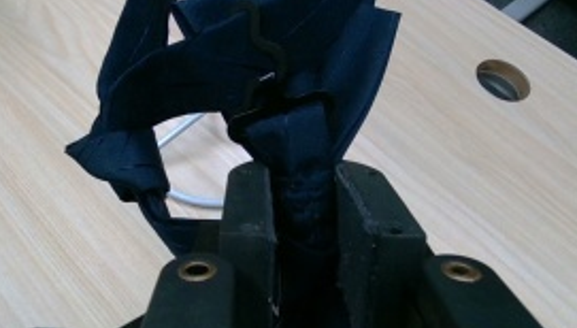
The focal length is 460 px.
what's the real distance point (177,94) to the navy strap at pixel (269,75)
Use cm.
2 cm
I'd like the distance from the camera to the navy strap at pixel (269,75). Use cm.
9 cm
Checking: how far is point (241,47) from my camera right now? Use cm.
9 cm
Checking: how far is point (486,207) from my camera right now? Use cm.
35 cm
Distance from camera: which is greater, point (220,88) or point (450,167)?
point (450,167)
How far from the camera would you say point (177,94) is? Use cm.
9 cm
